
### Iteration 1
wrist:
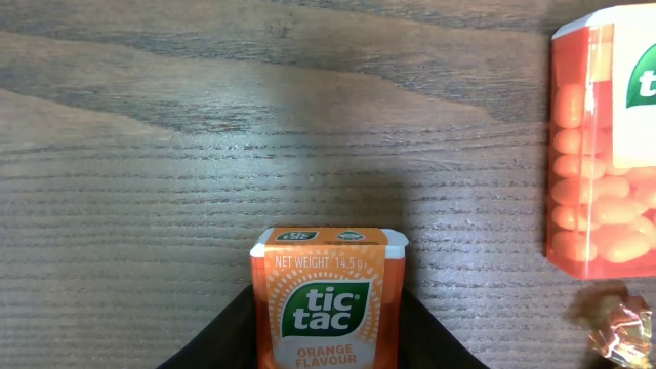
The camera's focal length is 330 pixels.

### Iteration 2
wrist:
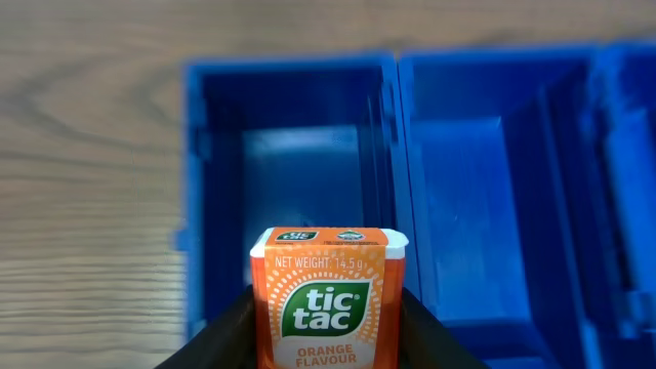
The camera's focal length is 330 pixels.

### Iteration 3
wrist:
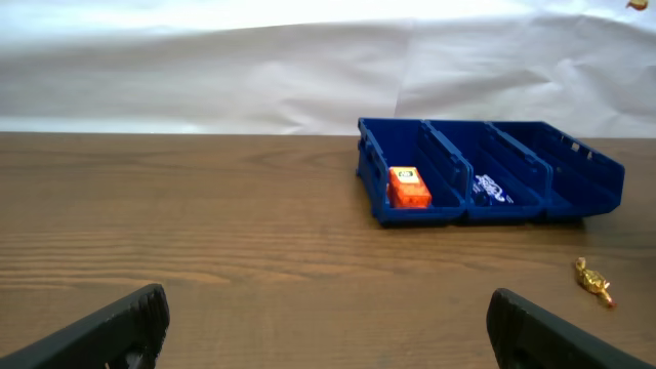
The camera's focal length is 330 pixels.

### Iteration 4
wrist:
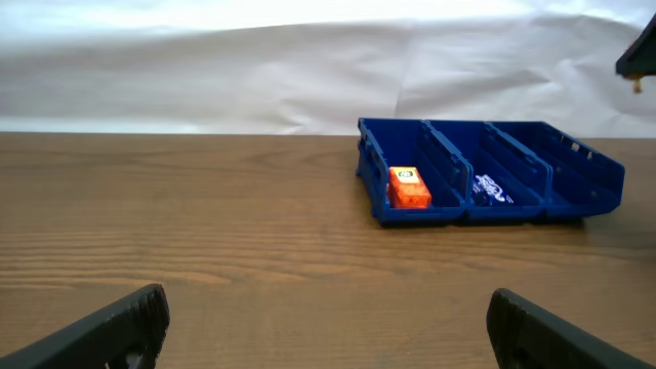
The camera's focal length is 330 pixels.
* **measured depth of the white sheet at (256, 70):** 55.6 cm
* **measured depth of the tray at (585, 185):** 43.3 cm
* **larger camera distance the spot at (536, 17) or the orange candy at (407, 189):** the spot at (536, 17)
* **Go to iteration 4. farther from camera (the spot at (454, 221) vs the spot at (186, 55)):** the spot at (186, 55)
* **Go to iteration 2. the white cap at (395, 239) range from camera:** 7.7 cm
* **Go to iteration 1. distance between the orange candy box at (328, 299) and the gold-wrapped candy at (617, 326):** 8.2 cm
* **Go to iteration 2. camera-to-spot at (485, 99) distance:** 19.5 cm
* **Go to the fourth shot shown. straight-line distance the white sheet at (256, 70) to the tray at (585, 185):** 50.8 cm
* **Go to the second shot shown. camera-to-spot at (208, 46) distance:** 24.7 cm
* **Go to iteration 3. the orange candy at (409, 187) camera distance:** 39.8 cm
